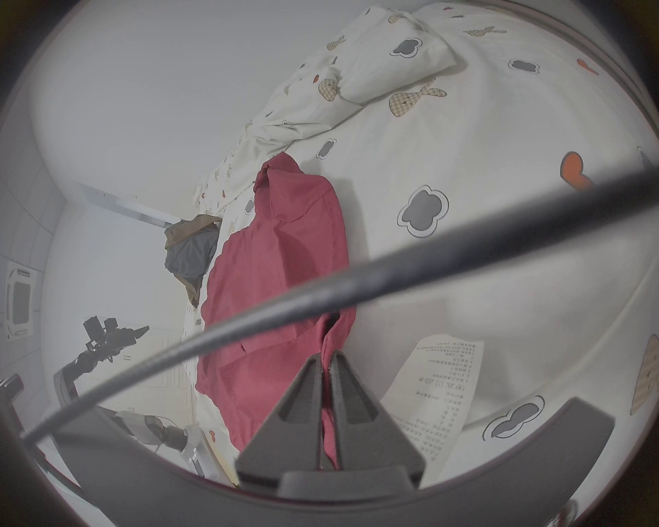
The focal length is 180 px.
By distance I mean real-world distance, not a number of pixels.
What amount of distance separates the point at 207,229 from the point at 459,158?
873 millimetres

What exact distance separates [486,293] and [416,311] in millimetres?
52

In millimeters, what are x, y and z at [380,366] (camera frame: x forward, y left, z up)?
(131, -43, -85)

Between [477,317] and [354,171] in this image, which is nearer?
[477,317]

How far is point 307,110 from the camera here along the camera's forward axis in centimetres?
26.5

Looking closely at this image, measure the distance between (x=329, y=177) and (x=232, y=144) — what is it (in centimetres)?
112.1

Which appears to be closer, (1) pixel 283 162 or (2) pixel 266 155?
(1) pixel 283 162

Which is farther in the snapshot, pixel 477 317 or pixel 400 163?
pixel 400 163

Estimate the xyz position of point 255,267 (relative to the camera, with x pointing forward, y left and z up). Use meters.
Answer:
(0.280, 0.121, -0.007)

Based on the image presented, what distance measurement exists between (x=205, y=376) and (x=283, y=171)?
1.973ft

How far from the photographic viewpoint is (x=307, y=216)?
20.7cm

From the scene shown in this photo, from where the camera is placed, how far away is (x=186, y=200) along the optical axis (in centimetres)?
150.2

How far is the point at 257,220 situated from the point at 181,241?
59.4 cm

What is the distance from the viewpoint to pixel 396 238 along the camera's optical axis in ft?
0.49

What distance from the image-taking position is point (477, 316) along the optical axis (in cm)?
9.4

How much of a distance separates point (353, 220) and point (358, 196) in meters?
0.03

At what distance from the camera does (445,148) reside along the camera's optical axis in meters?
0.13

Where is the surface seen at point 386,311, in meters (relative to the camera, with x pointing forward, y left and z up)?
(0.140, -0.048, -0.039)

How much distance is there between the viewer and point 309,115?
26.7 cm

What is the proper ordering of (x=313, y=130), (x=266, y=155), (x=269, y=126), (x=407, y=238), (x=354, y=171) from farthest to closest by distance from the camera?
(x=266, y=155) > (x=269, y=126) > (x=313, y=130) > (x=354, y=171) > (x=407, y=238)

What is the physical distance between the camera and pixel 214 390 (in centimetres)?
35.9

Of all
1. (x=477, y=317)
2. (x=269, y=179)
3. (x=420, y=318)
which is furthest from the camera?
(x=269, y=179)

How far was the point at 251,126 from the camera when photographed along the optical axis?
703 millimetres
